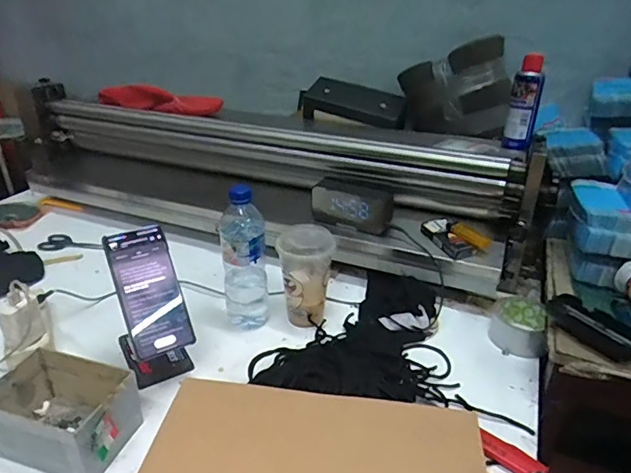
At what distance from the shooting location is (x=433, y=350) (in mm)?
691

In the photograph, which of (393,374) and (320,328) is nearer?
(393,374)

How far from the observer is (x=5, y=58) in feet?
5.517

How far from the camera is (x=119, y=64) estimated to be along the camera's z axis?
1578 millimetres

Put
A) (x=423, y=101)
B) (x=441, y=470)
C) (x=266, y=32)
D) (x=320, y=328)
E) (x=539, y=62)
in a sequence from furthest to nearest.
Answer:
(x=266, y=32), (x=423, y=101), (x=539, y=62), (x=320, y=328), (x=441, y=470)

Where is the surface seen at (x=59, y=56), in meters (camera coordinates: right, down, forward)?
(-0.863, -0.609, 1.616)

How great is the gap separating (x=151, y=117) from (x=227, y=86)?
454 mm

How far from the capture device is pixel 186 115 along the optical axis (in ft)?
3.438

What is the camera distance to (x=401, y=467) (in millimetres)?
475

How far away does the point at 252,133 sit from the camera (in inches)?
37.94

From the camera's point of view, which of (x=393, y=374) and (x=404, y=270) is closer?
(x=393, y=374)

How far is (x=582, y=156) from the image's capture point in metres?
0.798

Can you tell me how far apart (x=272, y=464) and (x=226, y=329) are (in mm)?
302

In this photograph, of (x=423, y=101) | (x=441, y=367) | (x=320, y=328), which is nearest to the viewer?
(x=441, y=367)

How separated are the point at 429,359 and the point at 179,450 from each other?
35.9 cm

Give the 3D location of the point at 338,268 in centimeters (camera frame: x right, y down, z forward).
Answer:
(4.2, 5.8, 88.1)

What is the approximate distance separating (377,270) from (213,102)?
1.833 ft

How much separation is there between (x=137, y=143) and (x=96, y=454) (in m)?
0.780

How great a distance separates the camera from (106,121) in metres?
1.119

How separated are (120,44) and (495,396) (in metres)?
1.509

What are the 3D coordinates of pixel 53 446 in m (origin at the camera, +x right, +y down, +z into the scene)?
(-0.270, 0.216, 0.493)

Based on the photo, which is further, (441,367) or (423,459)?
(441,367)

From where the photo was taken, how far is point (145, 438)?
1.816ft
